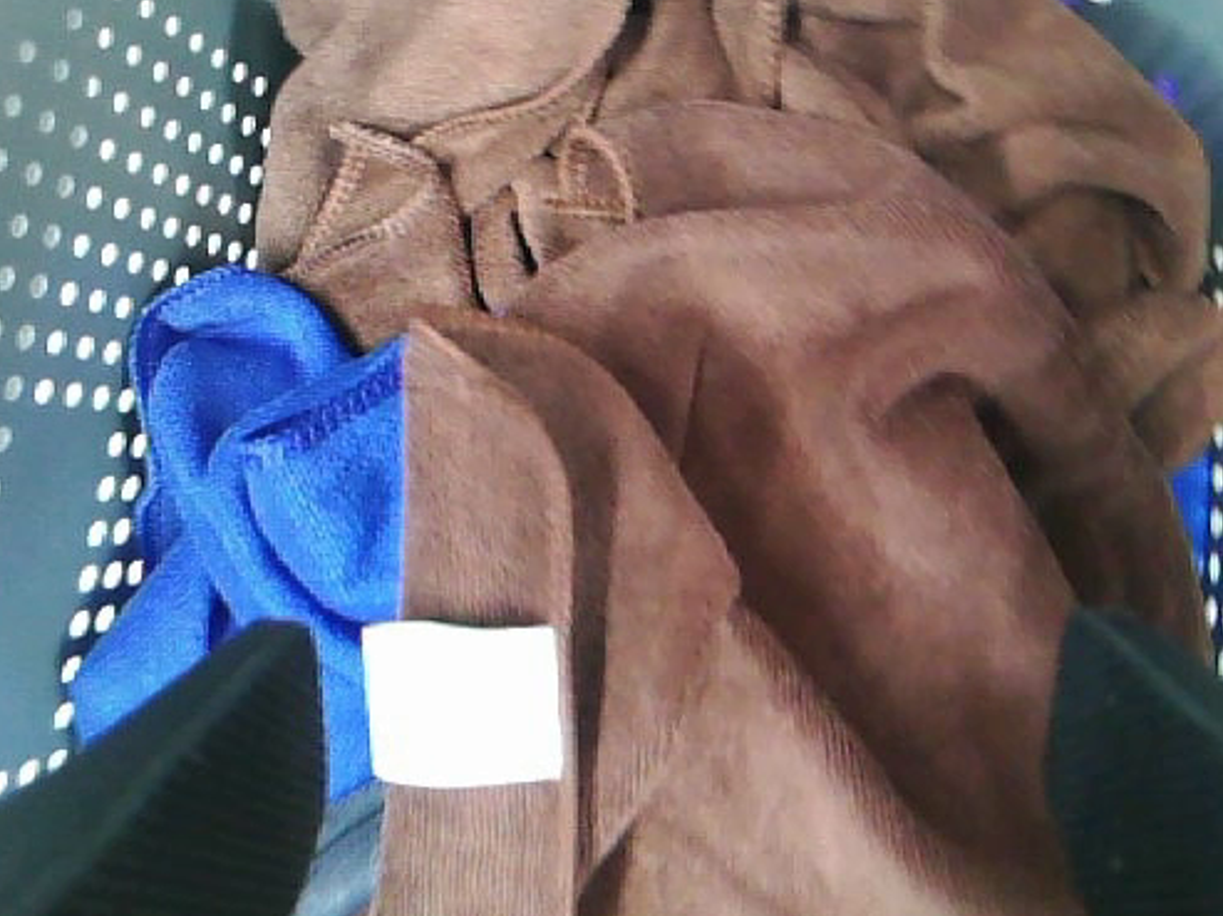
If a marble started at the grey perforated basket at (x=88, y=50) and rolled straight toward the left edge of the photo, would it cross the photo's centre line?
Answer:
No.
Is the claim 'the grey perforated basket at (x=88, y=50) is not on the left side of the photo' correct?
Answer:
No.
